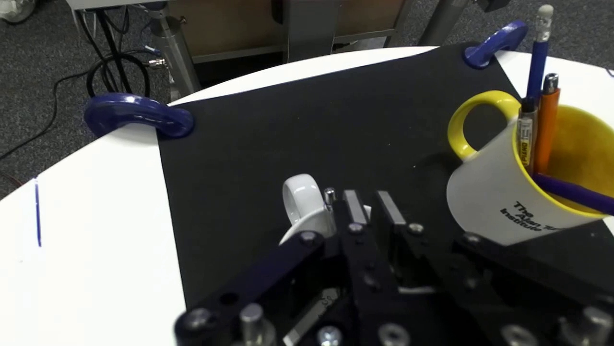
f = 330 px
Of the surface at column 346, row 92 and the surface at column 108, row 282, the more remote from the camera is the surface at column 346, row 92.
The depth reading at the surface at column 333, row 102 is thirty-three centimetres.
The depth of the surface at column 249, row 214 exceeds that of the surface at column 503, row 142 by six centimetres.
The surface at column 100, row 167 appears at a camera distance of twenty-nine centimetres.
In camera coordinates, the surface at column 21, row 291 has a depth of twenty-five centimetres.
